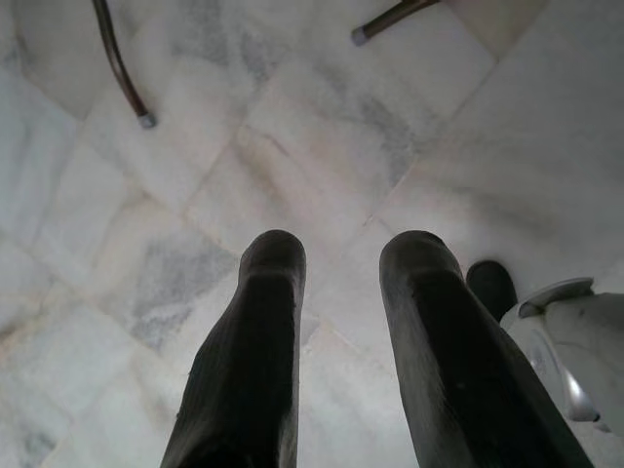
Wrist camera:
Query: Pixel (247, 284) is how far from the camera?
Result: Roughly 3.0 in from the viewpoint.
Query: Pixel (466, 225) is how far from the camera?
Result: Roughly 23.5 in from the viewpoint.
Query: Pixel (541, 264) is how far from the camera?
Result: Roughly 22.8 in from the viewpoint.
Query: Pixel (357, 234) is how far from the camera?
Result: Roughly 24.8 in from the viewpoint.
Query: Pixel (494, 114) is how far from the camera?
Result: Roughly 23.0 in from the viewpoint.
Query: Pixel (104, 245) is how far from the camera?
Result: Roughly 29.1 in from the viewpoint.
